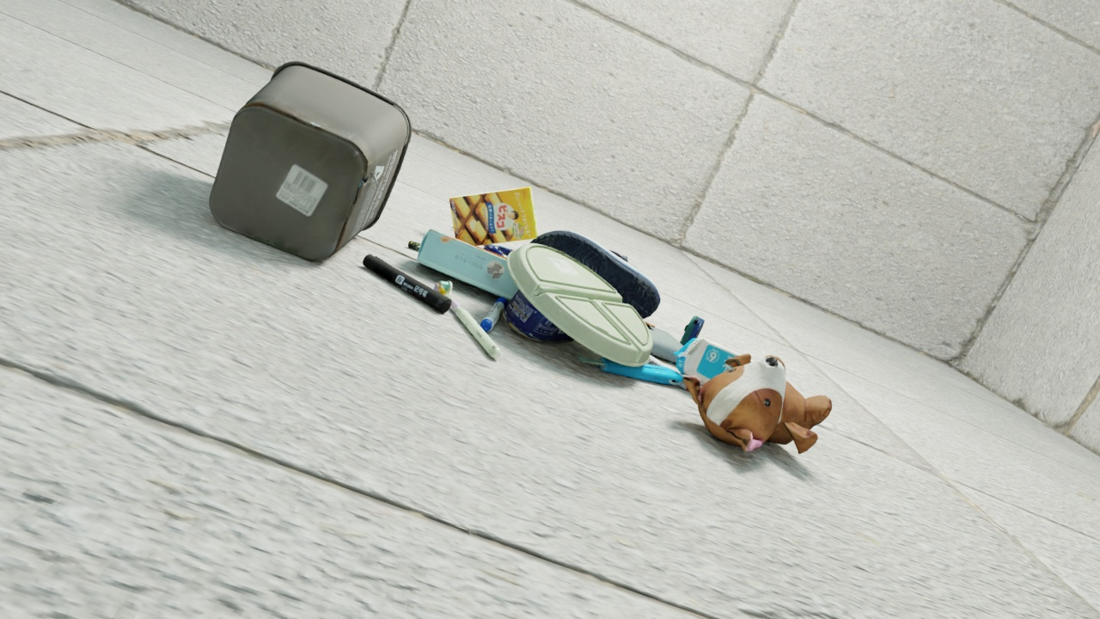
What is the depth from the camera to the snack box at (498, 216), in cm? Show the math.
Edges: (452, 224), (533, 212)
Physical size parallel to the image plane ≈ 13.8 cm
Size in pixels = √((533 − 452)² + (224 − 212)²) = 82 px
Focal length ≈ 790 px
Distance = focal length × physical size / size in pixels = 790 × 13.8 / 82 = 133.0 cm
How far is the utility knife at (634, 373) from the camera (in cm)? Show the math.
Edges: (580, 360), (682, 378)
Physical size parallel to the image plane ≈ 13.6 cm
Size in pixels = √((682 − 580)² + (378 − 360)²) = 104 px
Distance = focal length × physical size / size in pixels = 790 × 13.6 / 104 = 103.3 cm
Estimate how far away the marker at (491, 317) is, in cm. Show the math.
Edges: (505, 299), (483, 329)
Physical size parallel to the image plane ≈ 4.8 cm
Size in pixels = √((505 − 483)² + (329 − 299)²) = 37 px
Distance = focal length × physical size / size in pixels = 790 × 4.8 / 37 = 102.5 cm
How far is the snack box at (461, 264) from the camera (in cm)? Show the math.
Edges: (419, 247), (517, 287)
Physical size parallel to the image plane ≈ 14.8 cm
Size in pixels = √((517 − 419)² + (287 − 247)²) = 106 px
Distance = focal length × physical size / size in pixels = 790 × 14.8 / 106 = 110.3 cm
